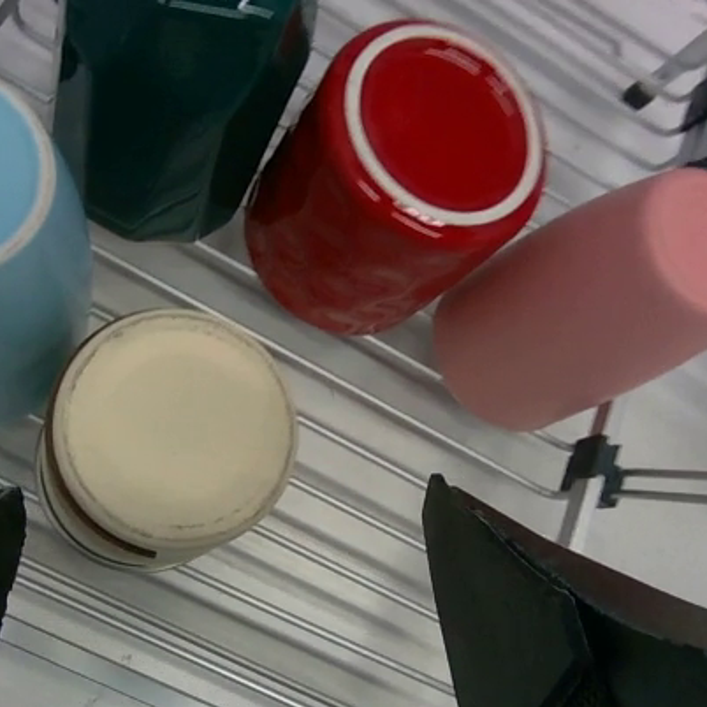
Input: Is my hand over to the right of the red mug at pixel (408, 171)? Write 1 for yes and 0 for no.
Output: 0
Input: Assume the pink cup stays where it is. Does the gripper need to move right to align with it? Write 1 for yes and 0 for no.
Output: 1
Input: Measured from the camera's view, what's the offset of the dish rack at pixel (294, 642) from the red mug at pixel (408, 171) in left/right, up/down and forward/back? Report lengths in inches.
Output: 1.2in to the left, 6.8in down and 3.8in forward.
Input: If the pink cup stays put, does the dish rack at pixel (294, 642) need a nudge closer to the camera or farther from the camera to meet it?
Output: Closer.
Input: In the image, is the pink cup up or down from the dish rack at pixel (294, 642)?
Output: Up.
